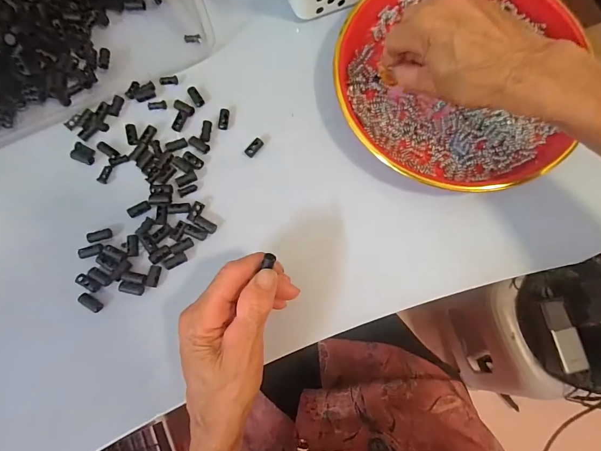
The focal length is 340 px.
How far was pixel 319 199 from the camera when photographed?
12.27 inches

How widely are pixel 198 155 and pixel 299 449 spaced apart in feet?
1.005

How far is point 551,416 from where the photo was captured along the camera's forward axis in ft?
2.749

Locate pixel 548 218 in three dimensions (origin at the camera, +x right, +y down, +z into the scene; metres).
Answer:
(0.214, -0.006, 0.291)

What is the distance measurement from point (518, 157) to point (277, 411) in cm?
35.6

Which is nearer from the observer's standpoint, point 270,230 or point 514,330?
point 270,230

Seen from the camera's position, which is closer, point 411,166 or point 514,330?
point 411,166

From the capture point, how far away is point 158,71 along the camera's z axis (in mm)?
334

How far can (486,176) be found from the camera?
0.297 m

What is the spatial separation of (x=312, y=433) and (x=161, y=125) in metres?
0.337

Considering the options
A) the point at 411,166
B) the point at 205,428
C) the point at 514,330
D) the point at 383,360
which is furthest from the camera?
the point at 514,330

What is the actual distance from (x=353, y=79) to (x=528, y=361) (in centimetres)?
64.9

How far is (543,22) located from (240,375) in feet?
1.316

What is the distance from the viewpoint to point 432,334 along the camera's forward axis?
3.105 feet

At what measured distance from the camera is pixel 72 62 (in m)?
0.325

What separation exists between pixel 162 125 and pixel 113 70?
7.3 cm

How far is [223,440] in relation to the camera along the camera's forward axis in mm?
219

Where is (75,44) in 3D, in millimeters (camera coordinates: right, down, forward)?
(-211, -169, 329)

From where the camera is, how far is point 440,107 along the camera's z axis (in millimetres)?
312

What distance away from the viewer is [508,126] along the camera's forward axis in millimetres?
298

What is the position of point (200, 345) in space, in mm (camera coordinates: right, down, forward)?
(-64, 77, 219)

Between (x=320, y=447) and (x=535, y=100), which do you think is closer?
(x=535, y=100)

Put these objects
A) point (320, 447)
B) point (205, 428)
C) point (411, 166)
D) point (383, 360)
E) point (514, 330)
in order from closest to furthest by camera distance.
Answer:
1. point (205, 428)
2. point (411, 166)
3. point (320, 447)
4. point (383, 360)
5. point (514, 330)
